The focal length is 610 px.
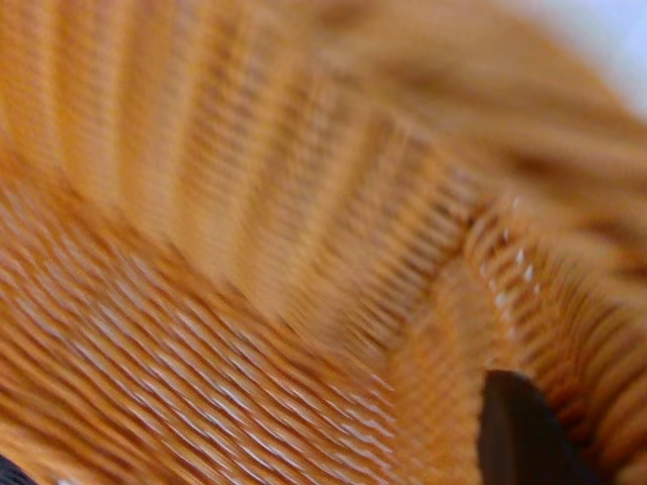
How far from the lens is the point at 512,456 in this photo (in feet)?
0.307

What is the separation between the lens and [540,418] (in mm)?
103

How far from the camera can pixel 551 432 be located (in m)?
0.098

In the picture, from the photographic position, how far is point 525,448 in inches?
3.72

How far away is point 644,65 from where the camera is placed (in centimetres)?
13.8

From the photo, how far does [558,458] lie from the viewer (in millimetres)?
91
